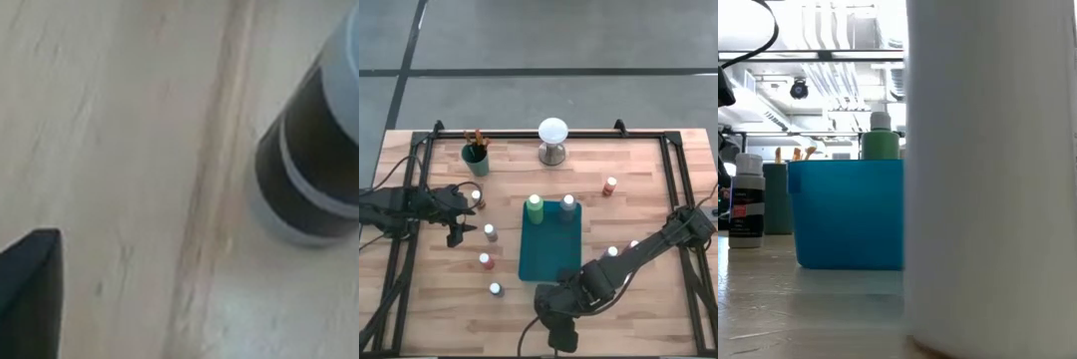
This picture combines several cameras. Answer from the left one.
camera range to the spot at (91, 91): 19.6 centimetres
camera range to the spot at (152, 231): 18.7 centimetres
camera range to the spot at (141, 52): 20.2 centimetres
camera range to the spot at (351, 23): 12.6 centimetres
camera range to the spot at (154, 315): 18.1 centimetres
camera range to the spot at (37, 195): 18.5 centimetres
